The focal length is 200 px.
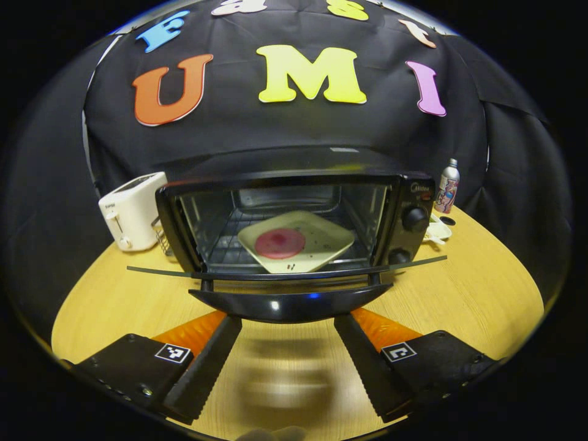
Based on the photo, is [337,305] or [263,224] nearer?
[337,305]

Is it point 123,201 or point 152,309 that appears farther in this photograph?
point 123,201

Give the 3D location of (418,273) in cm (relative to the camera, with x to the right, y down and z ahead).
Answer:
(21.6, 10.2, 27.7)

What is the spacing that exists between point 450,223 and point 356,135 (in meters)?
0.397

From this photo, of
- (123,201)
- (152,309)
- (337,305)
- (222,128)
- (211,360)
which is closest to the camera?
(211,360)

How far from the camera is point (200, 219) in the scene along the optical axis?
9.75 inches

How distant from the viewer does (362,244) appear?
0.274 m

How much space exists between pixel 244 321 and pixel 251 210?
0.258m

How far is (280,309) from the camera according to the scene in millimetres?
100

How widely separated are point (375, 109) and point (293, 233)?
52.3 cm

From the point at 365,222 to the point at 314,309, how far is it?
200mm

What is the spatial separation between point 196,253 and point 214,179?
0.396 ft

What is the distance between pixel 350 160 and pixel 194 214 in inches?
8.50

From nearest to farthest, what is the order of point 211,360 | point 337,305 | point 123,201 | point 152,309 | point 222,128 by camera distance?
point 211,360 → point 337,305 → point 152,309 → point 123,201 → point 222,128

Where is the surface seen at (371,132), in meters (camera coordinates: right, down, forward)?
(0.242, -0.311, 0.518)

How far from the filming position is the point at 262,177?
0.585 ft

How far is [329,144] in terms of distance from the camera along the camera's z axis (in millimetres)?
527

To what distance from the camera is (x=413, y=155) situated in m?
0.559

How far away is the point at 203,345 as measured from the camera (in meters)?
0.075

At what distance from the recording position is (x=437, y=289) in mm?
239

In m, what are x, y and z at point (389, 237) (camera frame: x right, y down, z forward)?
(0.117, 0.024, 0.218)

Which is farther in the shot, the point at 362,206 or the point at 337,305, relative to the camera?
the point at 362,206

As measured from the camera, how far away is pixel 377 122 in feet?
1.654
